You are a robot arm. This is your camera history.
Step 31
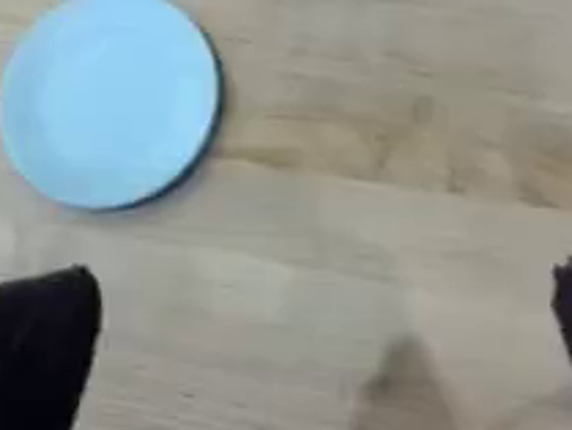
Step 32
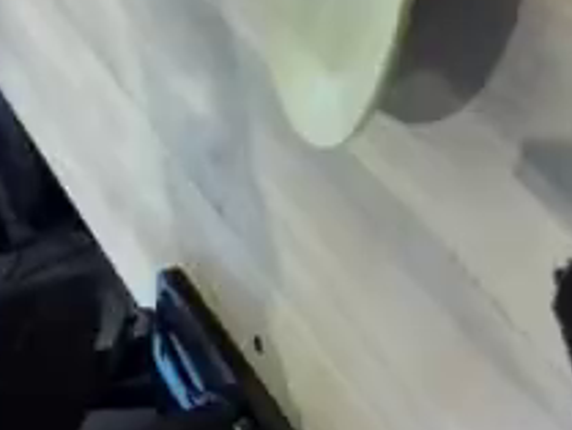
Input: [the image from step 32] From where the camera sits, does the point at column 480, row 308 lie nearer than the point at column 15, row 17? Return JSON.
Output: {"value": true}
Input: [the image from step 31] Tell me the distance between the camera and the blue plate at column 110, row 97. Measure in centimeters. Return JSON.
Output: {"value_cm": 50.9}
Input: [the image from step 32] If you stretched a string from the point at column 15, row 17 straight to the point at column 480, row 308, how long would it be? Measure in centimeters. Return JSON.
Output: {"value_cm": 44.4}
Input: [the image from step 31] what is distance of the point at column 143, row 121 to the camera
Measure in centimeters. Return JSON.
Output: {"value_cm": 50.2}
